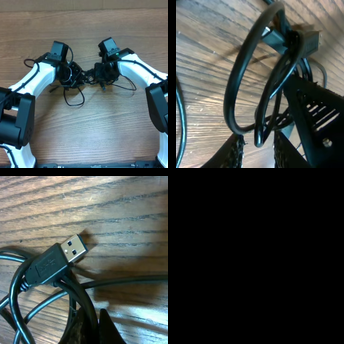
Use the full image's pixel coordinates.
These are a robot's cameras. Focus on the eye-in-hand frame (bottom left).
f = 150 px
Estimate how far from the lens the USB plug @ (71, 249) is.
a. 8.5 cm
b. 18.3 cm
a.
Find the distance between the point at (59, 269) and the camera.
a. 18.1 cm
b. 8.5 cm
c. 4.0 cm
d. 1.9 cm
b.
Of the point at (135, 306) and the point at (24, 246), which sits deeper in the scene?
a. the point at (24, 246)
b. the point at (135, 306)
a.
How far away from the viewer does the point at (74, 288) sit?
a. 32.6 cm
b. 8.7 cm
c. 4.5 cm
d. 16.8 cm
b.
